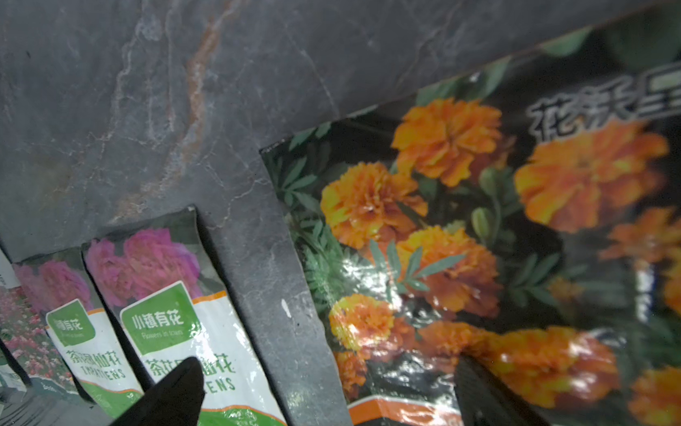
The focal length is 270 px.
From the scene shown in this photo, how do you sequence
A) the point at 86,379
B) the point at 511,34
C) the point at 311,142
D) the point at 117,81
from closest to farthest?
the point at 511,34 < the point at 311,142 < the point at 117,81 < the point at 86,379

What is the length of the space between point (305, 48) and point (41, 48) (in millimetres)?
136

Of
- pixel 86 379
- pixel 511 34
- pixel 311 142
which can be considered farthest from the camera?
pixel 86 379

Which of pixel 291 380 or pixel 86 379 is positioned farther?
pixel 86 379

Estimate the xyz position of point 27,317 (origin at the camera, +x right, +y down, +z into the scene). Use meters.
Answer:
(-0.280, 0.087, 0.233)

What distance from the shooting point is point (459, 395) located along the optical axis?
9.6cm

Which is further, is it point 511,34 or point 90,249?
point 90,249

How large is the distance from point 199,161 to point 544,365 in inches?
5.31

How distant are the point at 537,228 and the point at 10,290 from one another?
1.247 ft

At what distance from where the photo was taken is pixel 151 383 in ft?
0.641

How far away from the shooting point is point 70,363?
223 mm

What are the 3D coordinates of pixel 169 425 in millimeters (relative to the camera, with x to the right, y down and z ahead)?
(-48, 55, 74)

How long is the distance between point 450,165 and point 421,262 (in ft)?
0.094

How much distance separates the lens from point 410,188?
79mm

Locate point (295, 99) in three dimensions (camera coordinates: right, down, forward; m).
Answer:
(-0.015, -0.034, 0.087)

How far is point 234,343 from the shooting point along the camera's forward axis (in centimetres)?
13.7

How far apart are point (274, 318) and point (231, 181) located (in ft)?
0.200

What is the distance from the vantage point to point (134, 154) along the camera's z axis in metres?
0.122

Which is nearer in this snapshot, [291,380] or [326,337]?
[326,337]

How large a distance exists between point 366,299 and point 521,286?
46 millimetres

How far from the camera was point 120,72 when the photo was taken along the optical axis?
0.109 metres

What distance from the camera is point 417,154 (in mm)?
76

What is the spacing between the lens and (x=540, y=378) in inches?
3.27
